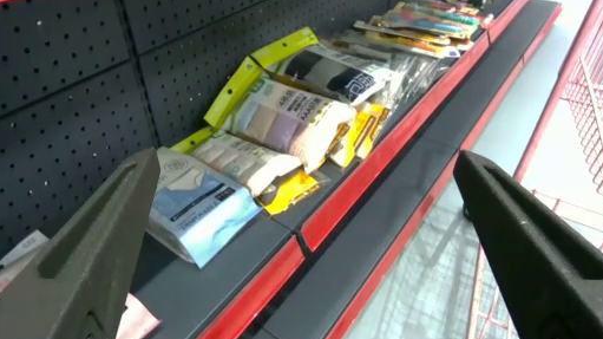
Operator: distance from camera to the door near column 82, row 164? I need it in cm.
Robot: I can't see the door here.
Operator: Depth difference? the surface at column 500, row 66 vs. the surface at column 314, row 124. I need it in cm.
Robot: 110.1 cm
